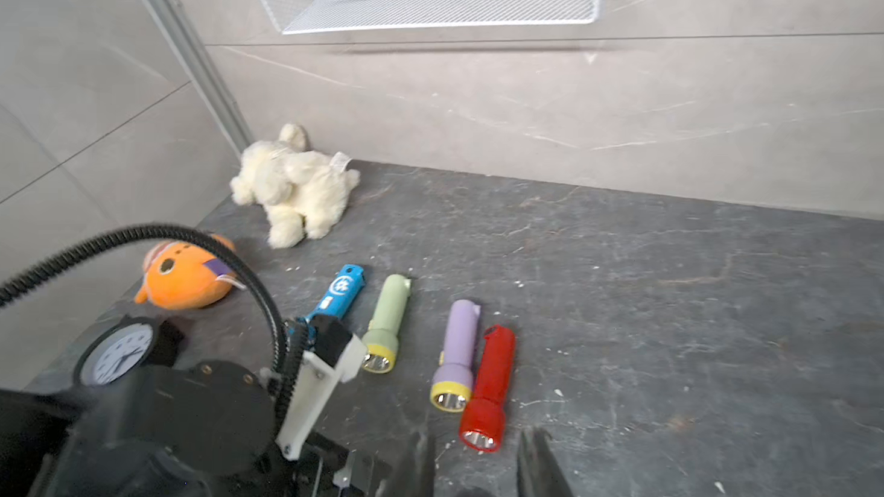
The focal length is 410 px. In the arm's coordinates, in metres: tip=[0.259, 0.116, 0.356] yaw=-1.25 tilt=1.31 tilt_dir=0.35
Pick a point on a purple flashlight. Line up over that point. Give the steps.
Purple flashlight: pixel (451, 389)
Going straight down, the gripper lands: below the picture
Gap right in the picture ≈ -0.070 m
Gap up in the picture ≈ 0.169 m
Picture right, in the arm's axes = (cos(yaw), sin(yaw)) = (cos(-1.25), sin(-1.25)) = (0.315, -0.949)
Picture up, in the arm's axes = (-sin(yaw), cos(yaw)) = (0.949, 0.315)
Move = gap right × picture right + gap up × picture up = -0.070 × (0.315, -0.949) + 0.169 × (0.949, 0.315) = (0.138, 0.120) m
Goal = tip + move = (0.259, 0.116) + (0.138, 0.120) = (0.397, 0.236) m
Length of the move = √(0.138² + 0.120²) = 0.183 m
Already lined up (within 0.02 m)? 0.183 ≥ 0.02, so no
